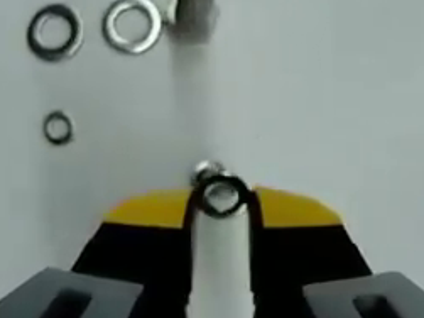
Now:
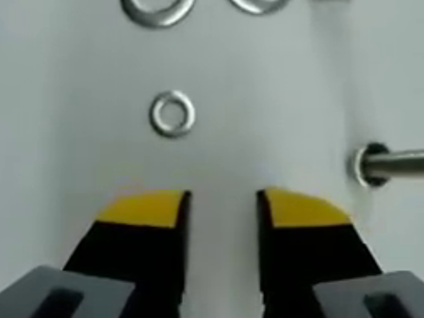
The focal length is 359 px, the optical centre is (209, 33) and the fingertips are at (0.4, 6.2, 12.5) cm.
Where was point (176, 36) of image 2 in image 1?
[67, 68]
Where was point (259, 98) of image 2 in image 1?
[126, 120]
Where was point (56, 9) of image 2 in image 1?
out of view
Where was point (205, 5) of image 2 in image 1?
[90, 44]
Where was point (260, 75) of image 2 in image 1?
[128, 102]
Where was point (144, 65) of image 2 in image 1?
[42, 89]
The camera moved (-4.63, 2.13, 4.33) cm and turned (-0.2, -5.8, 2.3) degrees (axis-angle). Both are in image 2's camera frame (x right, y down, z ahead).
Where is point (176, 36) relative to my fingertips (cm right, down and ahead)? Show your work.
In image 1: (67, 68)
Lens distortion: too large to triangulate
Estimated depth ≈ 15.7 cm
Right of the camera = (x − centre x) × depth ÷ focal length = (176 − 209) × 15.7 ÷ 359 = -1.4 cm
Down from the camera = (y − centre y) × depth ÷ focal length = (36 − 33) × 15.7 ÷ 359 = 0.1 cm
Offset = (right, down, depth) − fingertips = (-1.4, 0.1, 15.7) − (0.4, 6.2, 12.5) = (-1.8, -6.1, 3.2) cm
Would the fingertips close on that exact spot? no
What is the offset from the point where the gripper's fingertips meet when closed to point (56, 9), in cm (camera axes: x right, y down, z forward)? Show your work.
In image 1: out of view, so can't triangulate
Estimated depth ≈ 16.1 cm
Right of the camera ≈ -7.4 cm
Down from the camera ≈ -1.2 cm
Offset = (right, down, depth) − fingertips = (-7.4, -1.2, 16.1) − (0.4, 6.2, 12.5) = (-7.8, -7.4, 3.6) cm
Would the fingertips close on that exact spot? no
